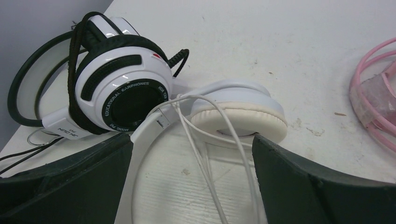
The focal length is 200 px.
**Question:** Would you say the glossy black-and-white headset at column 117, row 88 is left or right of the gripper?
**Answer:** Easy: left.

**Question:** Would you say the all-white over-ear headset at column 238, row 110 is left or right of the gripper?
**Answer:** Easy: right.

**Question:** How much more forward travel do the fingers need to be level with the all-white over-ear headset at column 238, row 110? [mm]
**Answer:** Looks like 26 mm.

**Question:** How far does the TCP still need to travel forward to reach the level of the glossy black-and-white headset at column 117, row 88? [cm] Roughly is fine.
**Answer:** Close to 4 cm.

